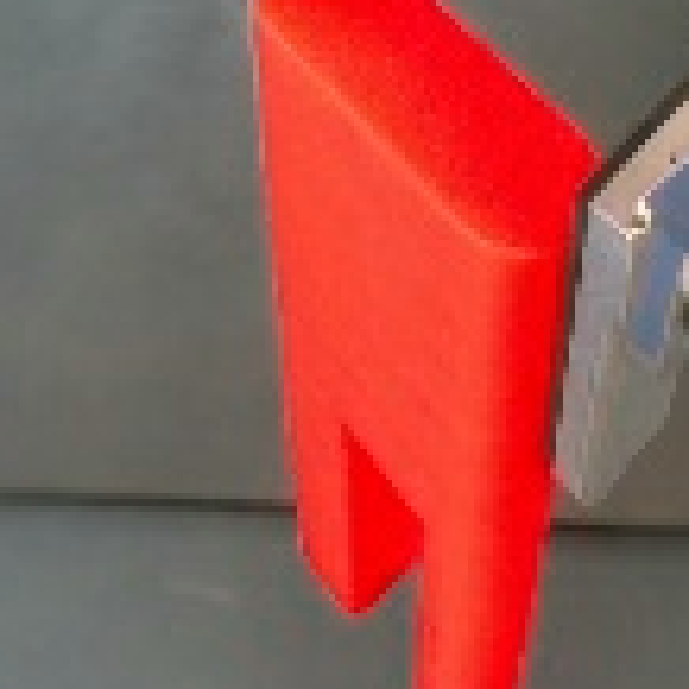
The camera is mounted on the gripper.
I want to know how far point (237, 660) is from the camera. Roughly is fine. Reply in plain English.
That's 36 cm.
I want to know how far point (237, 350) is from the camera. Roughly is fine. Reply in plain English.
That's 38 cm.
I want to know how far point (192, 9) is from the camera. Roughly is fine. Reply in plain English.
That's 37 cm.
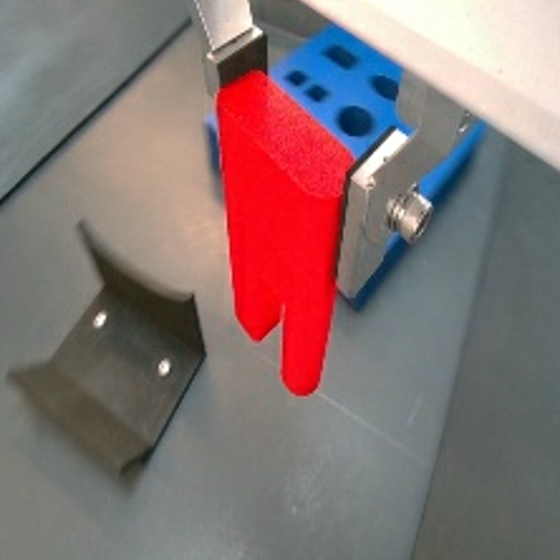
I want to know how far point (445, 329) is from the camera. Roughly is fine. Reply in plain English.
That's 38 cm.
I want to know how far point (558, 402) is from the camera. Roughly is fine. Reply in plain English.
That's 27 cm.
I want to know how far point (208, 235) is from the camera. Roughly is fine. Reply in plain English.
That's 43 cm.
